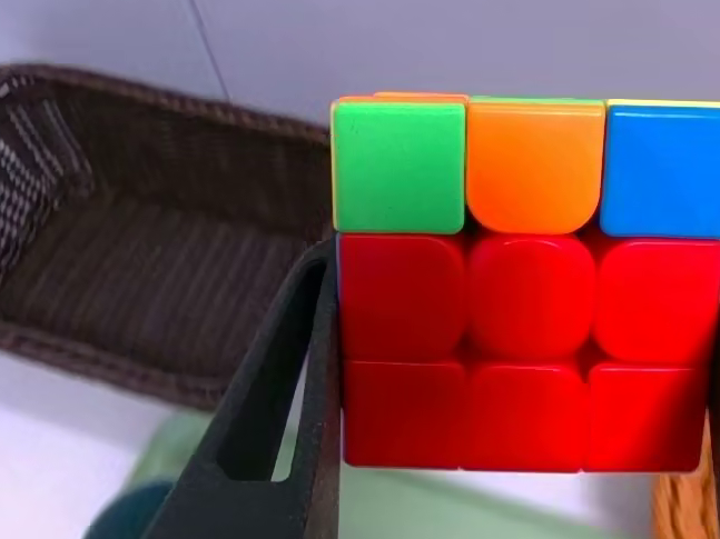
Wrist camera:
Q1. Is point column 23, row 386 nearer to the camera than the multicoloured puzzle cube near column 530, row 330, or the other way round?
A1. multicoloured puzzle cube near column 530, row 330

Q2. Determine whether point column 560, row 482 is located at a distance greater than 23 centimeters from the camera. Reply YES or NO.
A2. YES

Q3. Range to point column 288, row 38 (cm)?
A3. 42.9

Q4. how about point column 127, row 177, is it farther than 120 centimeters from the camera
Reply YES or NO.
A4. NO

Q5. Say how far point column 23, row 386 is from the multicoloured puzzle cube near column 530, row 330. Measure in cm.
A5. 48.4

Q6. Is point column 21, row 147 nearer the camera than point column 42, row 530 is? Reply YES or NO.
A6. NO

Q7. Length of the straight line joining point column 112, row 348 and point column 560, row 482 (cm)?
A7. 31.0

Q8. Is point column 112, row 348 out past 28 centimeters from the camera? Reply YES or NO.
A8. YES

